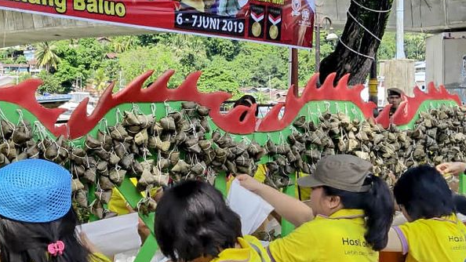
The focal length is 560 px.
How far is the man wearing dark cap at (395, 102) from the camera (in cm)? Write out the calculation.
Endpoints: (390, 87), (390, 116)
Actual size ≈ 33.3 cm
Size in pixels = 116 - 87 = 29 px
Distance from the camera = focal length · actual size / size in pixels = 560 · 33.3 / 29 = 643.0 cm
